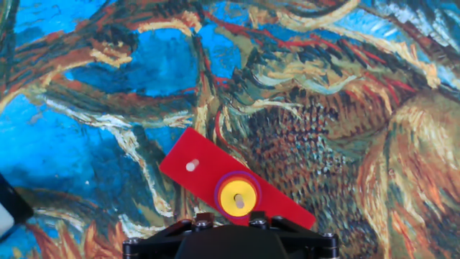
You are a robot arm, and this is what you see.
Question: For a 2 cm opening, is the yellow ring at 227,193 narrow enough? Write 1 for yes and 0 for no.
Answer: 0

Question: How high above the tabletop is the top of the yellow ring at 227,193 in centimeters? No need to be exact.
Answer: 4

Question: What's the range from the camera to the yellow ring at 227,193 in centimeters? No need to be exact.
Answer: 34

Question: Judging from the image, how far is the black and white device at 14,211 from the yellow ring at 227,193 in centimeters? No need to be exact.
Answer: 24

